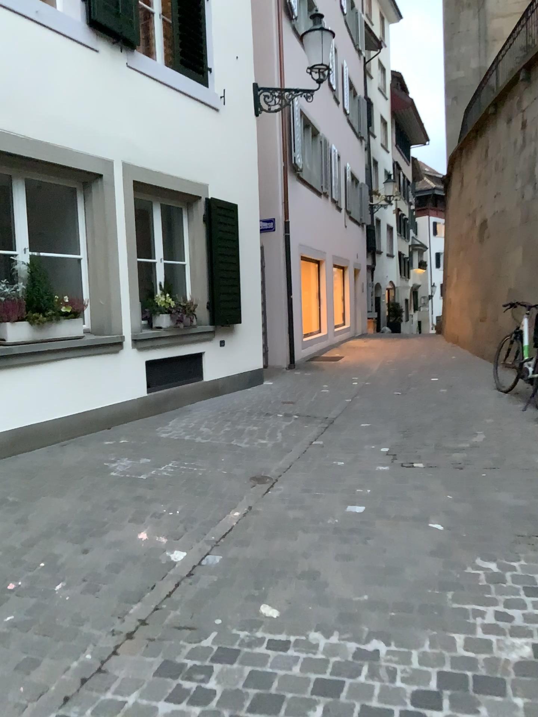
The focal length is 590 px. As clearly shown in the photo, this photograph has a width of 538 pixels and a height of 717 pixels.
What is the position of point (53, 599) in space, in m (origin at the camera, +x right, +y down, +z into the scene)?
(-0.94, 1.09, 2.61)

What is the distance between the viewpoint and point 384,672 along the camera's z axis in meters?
1.99

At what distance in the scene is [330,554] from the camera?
2.93m

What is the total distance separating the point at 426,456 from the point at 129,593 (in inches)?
101

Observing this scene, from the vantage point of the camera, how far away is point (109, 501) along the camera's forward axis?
3727mm

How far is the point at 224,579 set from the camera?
2.75 meters

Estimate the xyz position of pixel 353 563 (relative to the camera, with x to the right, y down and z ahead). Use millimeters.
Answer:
(405, 1008, 2816)

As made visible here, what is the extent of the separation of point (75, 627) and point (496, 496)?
2.43 m

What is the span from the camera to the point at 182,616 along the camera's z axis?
245 cm

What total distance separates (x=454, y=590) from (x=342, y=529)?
0.84 meters

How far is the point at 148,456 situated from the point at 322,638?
273 centimetres

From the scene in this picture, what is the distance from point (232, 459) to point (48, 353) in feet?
5.88

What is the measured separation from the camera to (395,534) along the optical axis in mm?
3094

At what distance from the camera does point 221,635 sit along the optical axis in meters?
2.30

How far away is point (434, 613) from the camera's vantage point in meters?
2.32

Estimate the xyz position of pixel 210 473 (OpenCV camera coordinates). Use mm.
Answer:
(-420, 895, 4324)

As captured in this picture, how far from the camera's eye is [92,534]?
3242mm
